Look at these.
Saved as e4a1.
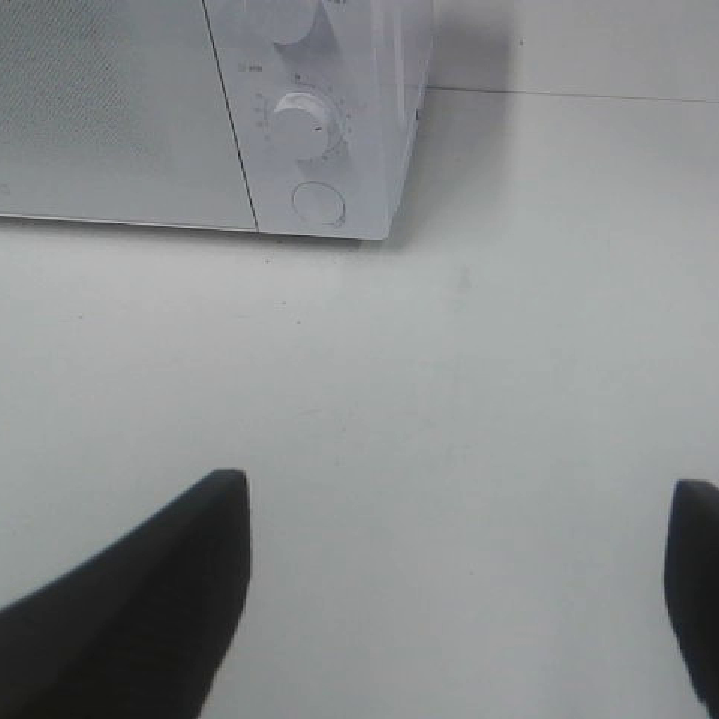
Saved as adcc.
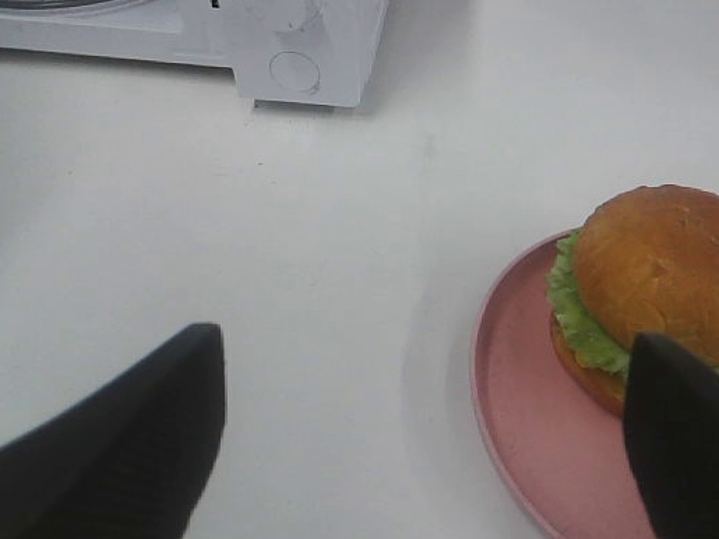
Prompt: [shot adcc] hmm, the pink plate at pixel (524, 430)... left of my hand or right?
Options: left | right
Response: right

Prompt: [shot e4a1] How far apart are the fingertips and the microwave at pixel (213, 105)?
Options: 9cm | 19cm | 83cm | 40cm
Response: 40cm

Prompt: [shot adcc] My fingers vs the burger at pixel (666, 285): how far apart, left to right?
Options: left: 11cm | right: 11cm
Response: right: 11cm

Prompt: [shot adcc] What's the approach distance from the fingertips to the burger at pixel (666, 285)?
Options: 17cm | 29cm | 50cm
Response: 17cm

